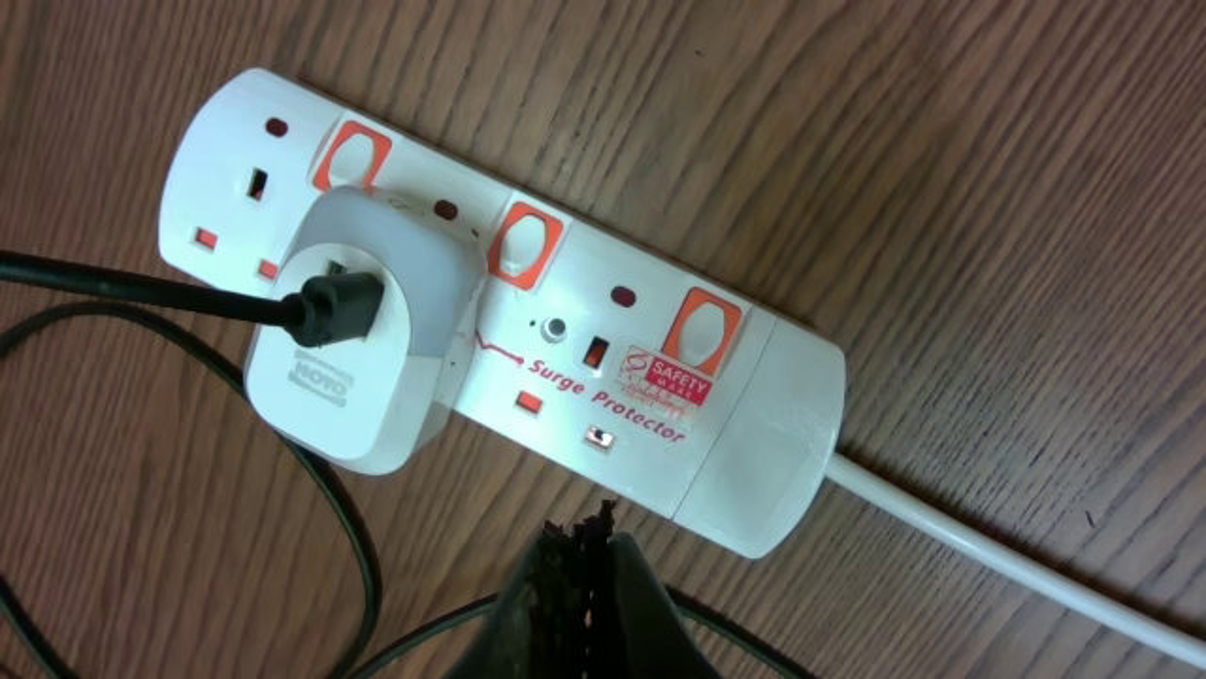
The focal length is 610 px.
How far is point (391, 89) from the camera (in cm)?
18.6
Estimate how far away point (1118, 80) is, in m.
0.159
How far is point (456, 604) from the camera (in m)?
0.220
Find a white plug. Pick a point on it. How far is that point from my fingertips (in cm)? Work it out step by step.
Where the fingertips would meet: at (596, 561), depth ~ 9.5 cm
White plug: at (353, 397), depth ~ 14.5 cm
Ahead = object depth - fingertip depth = 14.5 - 9.5 = 5.0 cm
Right of the fingertips ~ -5.8 cm
Down from the fingertips ~ -2.1 cm
Straight-line distance = sqrt(ahead**2 + right**2 + down**2) = sqrt(5.0**2 + (-5.8)**2 + (-2.1)**2) = 7.9 cm
